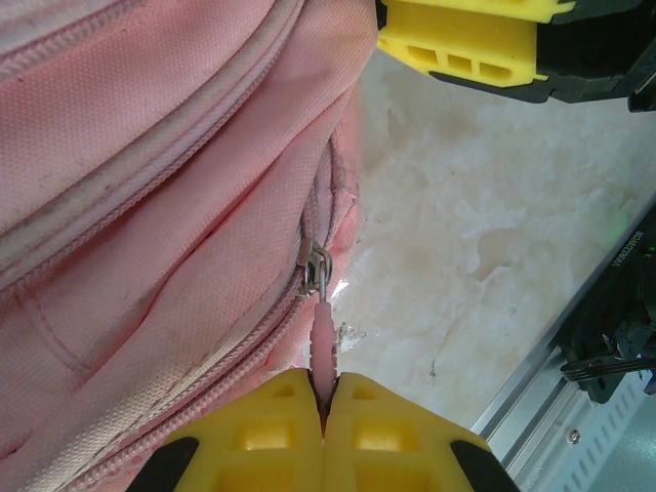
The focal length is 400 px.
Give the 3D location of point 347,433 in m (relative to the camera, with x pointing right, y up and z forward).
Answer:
(0.004, -0.029, 0.064)

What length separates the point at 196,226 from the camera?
0.351ft

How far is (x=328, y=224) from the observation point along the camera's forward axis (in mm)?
119

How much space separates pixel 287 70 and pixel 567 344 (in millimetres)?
264

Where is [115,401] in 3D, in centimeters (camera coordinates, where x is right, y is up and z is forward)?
(-5.2, -3.8, 10.1)

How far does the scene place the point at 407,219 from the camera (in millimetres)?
214

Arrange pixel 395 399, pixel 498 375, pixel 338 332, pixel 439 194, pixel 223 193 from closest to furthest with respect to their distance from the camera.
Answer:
1. pixel 395 399
2. pixel 223 193
3. pixel 338 332
4. pixel 439 194
5. pixel 498 375

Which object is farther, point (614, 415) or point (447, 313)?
point (614, 415)

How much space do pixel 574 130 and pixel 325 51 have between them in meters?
0.24

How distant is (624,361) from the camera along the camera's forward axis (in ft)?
0.93

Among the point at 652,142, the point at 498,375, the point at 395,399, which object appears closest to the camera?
the point at 395,399

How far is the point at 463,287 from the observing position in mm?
234

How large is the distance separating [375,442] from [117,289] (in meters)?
0.08

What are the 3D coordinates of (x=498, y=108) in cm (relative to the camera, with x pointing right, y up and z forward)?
(10.8, 8.6, 24.3)

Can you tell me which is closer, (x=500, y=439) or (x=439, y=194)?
(x=439, y=194)

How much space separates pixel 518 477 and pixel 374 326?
15.8 centimetres

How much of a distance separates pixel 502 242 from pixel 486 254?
16 millimetres

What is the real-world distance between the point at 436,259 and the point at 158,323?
0.16 m

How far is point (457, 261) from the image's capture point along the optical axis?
0.23 m

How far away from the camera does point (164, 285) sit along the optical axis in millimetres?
109

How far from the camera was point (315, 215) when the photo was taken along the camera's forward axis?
11.6 cm

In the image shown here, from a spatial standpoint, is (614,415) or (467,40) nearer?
(467,40)

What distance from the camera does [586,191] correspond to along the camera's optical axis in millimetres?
286
